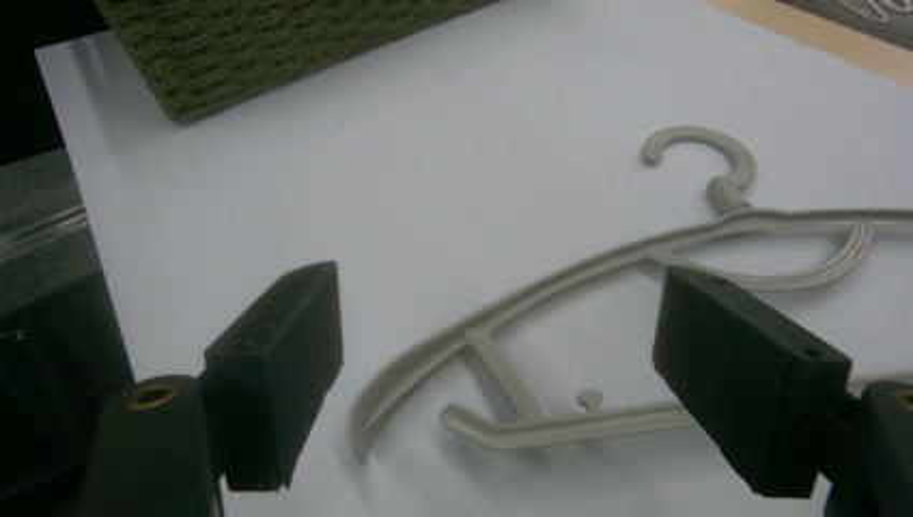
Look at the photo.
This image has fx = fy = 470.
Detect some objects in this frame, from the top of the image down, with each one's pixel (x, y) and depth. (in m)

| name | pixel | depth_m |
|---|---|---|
| green woven basket | [199, 59] | 0.312 |
| gray plastic hanger | [375, 403] | 0.193 |

